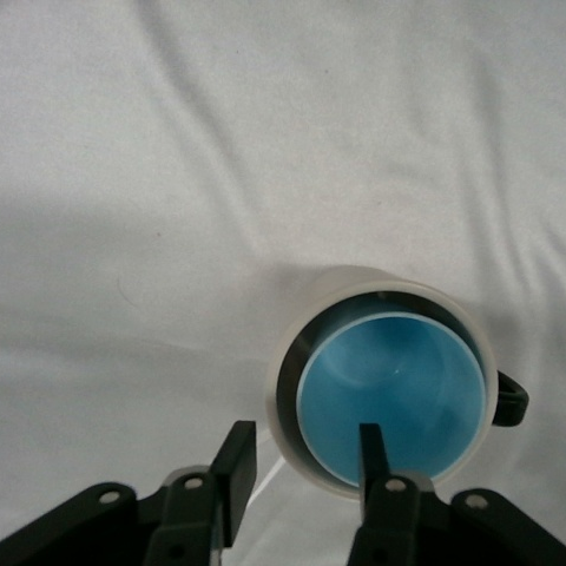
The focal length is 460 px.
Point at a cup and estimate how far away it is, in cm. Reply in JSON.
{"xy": [376, 348], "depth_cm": 25.8}
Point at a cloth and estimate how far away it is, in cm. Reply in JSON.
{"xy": [168, 162], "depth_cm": 24.2}
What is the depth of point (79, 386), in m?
0.256
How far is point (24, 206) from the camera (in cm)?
23.9
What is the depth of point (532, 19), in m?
0.247
